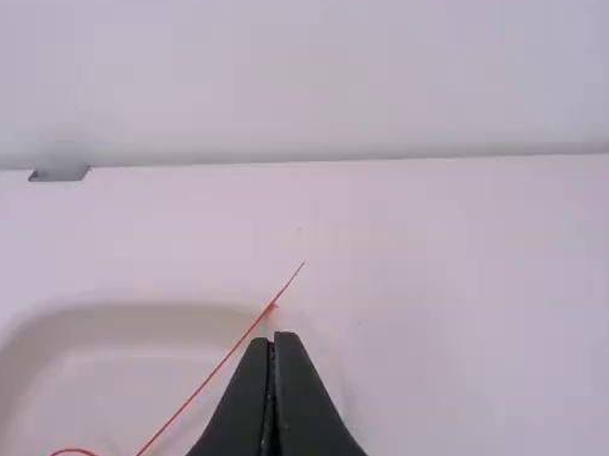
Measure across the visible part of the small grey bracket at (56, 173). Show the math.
Actual size ≈ 6.8 cm
Endpoints: (31, 173), (86, 173)
Apparent size = 86 - 31 = 55 px
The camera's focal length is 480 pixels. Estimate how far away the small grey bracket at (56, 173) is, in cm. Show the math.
Distance = focal length * actual size / apparent size = 480 * 6.8 / 55 = 59.3 cm
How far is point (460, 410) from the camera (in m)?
0.294
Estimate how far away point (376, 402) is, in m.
0.299
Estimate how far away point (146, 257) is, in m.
0.429
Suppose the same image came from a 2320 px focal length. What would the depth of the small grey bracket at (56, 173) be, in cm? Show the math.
Distance = focal length * actual size / apparent size = 2320 * 6.8 / 55 = 286.8 cm
